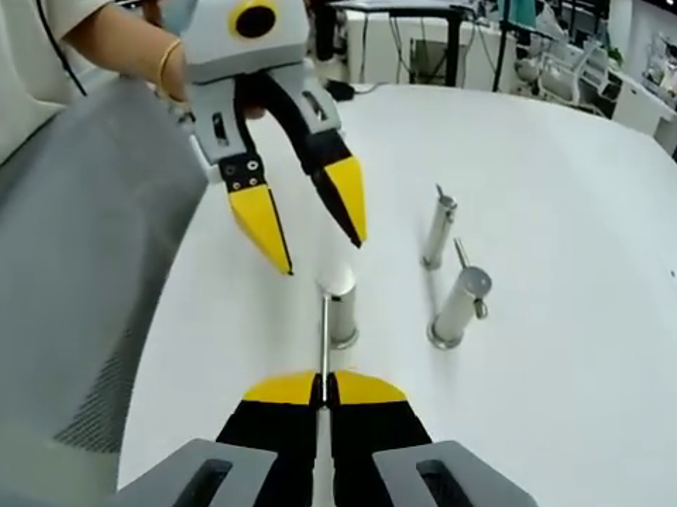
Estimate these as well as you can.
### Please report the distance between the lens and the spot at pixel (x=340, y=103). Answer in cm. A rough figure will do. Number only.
45

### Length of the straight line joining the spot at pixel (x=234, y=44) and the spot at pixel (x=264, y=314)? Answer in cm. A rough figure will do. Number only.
18

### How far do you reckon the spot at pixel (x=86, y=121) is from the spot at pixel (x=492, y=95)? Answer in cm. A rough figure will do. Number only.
68

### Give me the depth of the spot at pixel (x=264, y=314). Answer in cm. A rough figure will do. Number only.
21

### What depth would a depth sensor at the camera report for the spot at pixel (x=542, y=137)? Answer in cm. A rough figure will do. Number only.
39

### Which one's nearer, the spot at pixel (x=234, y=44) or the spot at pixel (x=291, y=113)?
spot at pixel (x=234, y=44)

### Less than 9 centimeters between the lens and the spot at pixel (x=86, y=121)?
No.

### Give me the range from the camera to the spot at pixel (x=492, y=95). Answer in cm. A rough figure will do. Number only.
50

